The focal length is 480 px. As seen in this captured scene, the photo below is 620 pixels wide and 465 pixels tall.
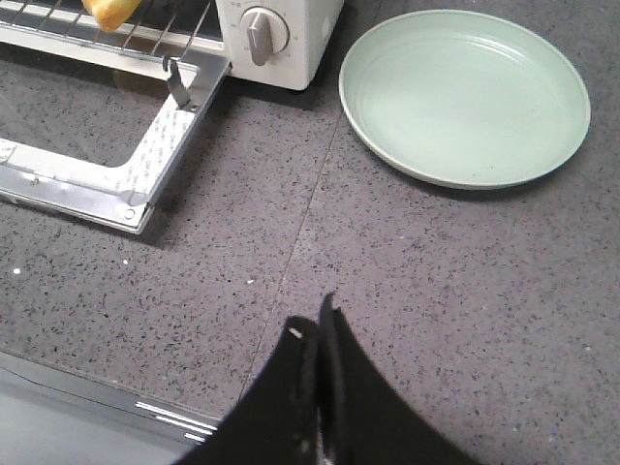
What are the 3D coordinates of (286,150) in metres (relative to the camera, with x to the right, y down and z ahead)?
(-0.017, -0.057, 0.387)

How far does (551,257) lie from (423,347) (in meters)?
0.117

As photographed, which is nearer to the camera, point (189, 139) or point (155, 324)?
point (155, 324)

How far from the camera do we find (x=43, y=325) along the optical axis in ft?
1.020

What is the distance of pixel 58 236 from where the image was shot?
1.132 ft

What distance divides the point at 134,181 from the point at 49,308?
0.326 ft

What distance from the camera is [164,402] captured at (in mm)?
287

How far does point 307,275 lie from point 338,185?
0.080m

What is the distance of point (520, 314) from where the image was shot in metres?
0.315

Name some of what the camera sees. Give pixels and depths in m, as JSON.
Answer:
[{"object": "plate", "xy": [465, 97], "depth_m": 0.412}]

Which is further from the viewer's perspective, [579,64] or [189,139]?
[579,64]

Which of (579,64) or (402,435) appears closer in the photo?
(402,435)

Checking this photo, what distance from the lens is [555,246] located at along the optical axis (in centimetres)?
34.2

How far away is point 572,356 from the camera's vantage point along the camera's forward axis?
30.0cm

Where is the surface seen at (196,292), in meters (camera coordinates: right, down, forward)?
(-0.075, 0.048, 0.323)

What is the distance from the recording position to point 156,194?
0.321m

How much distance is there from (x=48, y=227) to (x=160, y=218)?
7.9 centimetres

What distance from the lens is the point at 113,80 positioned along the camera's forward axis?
1.403ft
